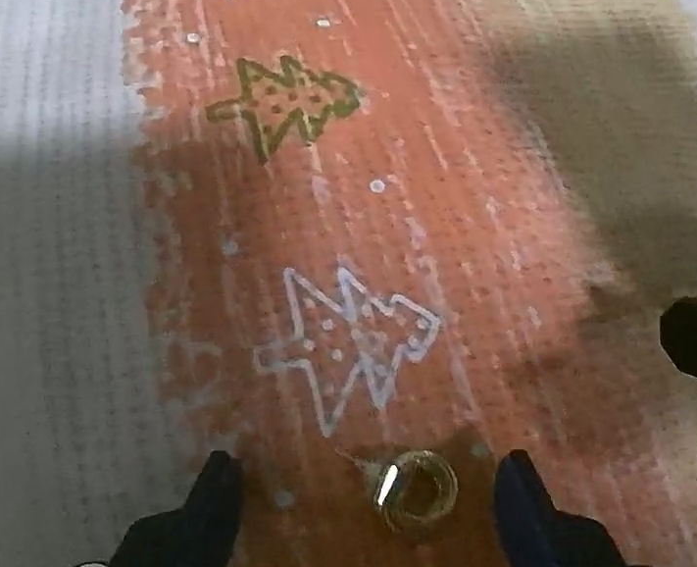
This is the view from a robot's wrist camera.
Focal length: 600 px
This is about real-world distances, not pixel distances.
Measured point to point, the spot at 417,440 and the spot at 562,136 are 10.1 cm apart.
Looking at the spot at 630,76 and the spot at 122,224, what sits nearer the lens is the spot at 122,224.
Measured from the camera, the spot at 474,349 is 13.8 cm away.
The estimated depth of the spot at 276,422 from the camera is 12.5 cm.
The distance of the spot at 276,422 from the spot at 119,269 is about 5.2 cm.
From the viewpoint of this photo, the spot at 417,440 is 12.7 cm away.
